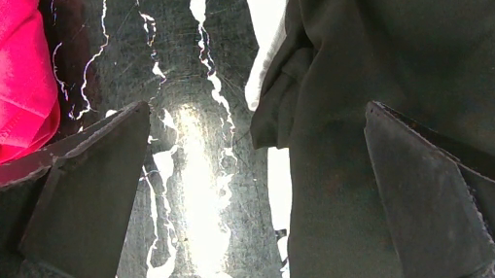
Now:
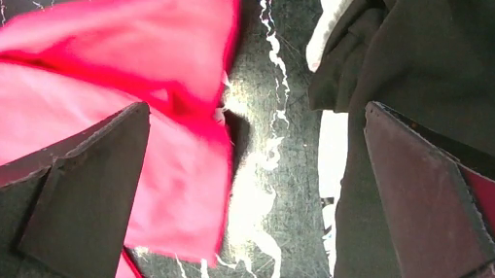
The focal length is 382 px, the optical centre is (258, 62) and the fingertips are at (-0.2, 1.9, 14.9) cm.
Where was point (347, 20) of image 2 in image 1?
[280, 60]
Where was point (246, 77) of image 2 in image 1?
[191, 117]
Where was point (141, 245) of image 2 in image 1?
out of view
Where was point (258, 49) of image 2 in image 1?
[200, 89]
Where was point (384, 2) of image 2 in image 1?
[312, 42]
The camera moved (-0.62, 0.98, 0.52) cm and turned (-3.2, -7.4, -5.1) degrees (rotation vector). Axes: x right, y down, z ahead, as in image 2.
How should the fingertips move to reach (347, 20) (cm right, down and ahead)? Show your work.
Same point in image 1: (280, 60)
Lens distortion: small
Without the rotation = (280, 60) rotated by (3.2, 7.4, 5.1) degrees = (331, 43)
Shift in y = 43 - 20 = 23 px
Pixels from centre = 43 - 62 = -19 px
Depth = (focal length × move down - pixels from centre × move ahead) / shift = (382 × 0.98 - (-19) × 0.52) / 23 = (374.36 - (-9.88)) / 23 = 384.24 / 23 = 16.7 cm
Right of the camera = (x - centre x) × depth / focal length = (347 - 258) × 16.7 / 382 = 3.9 cm
Down from the camera = (y - centre y) × depth / focal length = (20 - 62) × 16.7 / 382 = -1.8 cm
From the fingertips = (right, down, depth) - fingertips = (3.9, -1.8, 16.7) - (-0.2, 1.9, 14.9) = (4.1, -3.7, 1.8) cm
Would closing now pinch that exact spot? no
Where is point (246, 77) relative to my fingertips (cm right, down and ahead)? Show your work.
Same point in image 1: (191, 117)
Lens distortion: small
Without the rotation = (191, 117) rotated by (3.2, 7.4, 5.1) degrees = (238, 91)
Shift in y = 91 - 77 = 14 px
Pixels from centre = 91 - 62 = 29 px
Depth = (focal length × move down - pixels from centre × move ahead) / shift = (382 × 0.98 - 29 × 0.52) / 14 = (374.36 - 15.08) / 14 = 359.28 / 14 = 25.7 cm
Right of the camera = (x - centre x) × depth / focal length = (246 - 258) × 25.7 / 382 = -0.8 cm
Down from the camera = (y - centre y) × depth / focal length = (77 - 62) × 25.7 / 382 = 1.0 cm
From the fingertips = (right, down, depth) - fingertips = (-0.8, 1.0, 25.7) - (-0.2, 1.9, 14.9) = (-0.6, -0.9, 10.8) cm
Would closing now pinch that exact spot? no
